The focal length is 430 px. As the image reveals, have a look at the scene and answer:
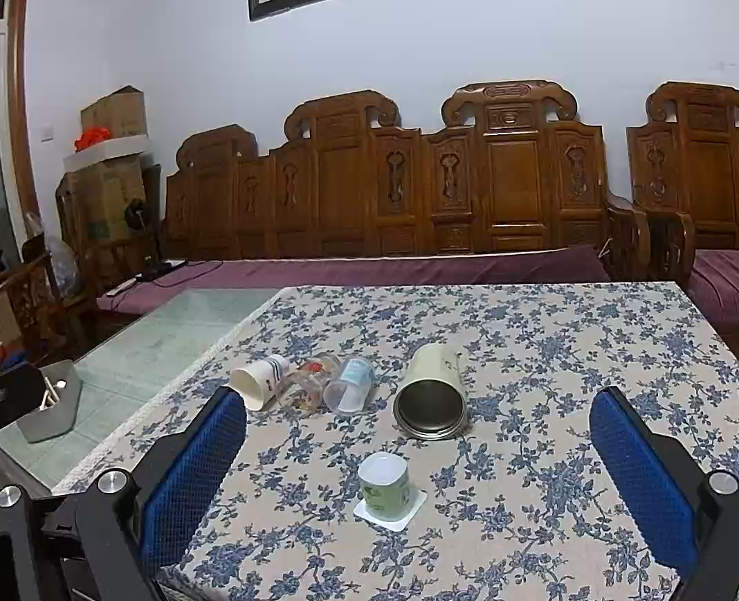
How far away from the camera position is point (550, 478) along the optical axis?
0.419 meters

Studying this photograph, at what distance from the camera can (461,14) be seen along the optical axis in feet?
4.529

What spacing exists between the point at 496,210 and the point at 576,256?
0.357 meters

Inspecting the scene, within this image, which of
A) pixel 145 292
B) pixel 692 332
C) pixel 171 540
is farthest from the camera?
pixel 145 292

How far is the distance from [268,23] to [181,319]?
1.467 m

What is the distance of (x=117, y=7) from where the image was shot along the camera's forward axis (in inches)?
74.82

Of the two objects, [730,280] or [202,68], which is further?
[202,68]

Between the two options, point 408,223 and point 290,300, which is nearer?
point 290,300

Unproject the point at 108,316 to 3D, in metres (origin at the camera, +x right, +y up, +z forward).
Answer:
(-1.147, -0.087, 1.618)

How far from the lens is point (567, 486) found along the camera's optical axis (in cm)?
40.2

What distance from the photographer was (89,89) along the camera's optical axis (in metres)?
2.005

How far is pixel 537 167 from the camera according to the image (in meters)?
1.444

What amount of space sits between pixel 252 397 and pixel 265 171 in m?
1.463

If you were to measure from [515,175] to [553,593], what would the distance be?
4.774 feet

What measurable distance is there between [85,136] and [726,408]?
2715 millimetres

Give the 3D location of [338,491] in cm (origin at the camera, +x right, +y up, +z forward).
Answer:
(-4.1, -22.3, 46.4)

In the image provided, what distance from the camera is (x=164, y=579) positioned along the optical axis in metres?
0.373

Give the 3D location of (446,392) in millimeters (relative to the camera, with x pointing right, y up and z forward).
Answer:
(99, -121, 544)

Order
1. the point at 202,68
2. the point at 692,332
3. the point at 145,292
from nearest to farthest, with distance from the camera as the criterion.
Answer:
the point at 692,332, the point at 145,292, the point at 202,68

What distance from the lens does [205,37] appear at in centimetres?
178.7

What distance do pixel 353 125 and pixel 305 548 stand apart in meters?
1.615

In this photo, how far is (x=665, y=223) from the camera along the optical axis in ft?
3.045

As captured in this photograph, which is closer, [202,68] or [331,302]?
[331,302]
